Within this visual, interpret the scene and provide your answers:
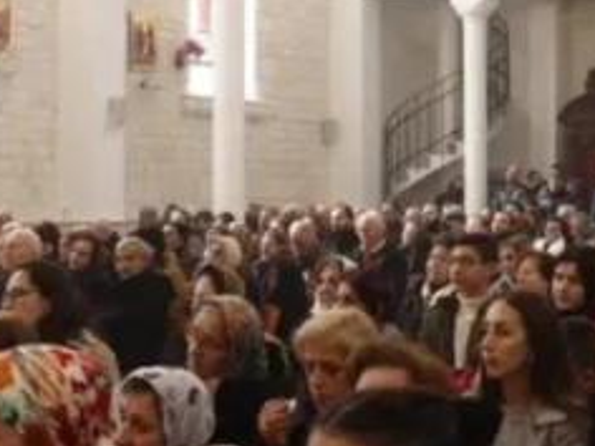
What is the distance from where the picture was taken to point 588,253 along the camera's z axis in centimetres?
645

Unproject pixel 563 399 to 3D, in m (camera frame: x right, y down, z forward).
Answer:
(0.74, 0.49, 4.17)

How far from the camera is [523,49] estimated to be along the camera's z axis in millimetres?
21843

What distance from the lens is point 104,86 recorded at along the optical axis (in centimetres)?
1711

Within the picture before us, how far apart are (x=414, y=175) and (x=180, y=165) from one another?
3.86 m

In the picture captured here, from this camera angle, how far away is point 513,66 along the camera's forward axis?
862 inches

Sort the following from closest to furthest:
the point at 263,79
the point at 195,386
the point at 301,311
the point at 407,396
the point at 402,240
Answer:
the point at 407,396 → the point at 195,386 → the point at 301,311 → the point at 402,240 → the point at 263,79

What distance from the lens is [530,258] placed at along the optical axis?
7160mm

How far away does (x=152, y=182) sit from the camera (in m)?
18.4

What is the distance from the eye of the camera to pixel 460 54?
21.9 meters

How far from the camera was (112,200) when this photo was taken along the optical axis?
1721cm

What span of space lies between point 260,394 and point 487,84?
16853mm

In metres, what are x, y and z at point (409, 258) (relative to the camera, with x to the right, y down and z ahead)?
(0.78, 0.25, 10.43)

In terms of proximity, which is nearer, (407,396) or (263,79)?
(407,396)

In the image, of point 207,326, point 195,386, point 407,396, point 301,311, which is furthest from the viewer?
point 301,311

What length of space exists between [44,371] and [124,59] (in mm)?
15119

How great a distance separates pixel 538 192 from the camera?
692 inches

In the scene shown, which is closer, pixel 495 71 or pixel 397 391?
pixel 397 391

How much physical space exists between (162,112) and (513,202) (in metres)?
4.48

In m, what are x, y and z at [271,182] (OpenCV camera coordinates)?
(-0.35, -0.54, 20.12)

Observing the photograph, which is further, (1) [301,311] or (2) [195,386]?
(1) [301,311]

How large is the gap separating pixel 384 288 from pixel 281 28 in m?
13.8

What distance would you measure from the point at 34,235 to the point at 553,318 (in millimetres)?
4643
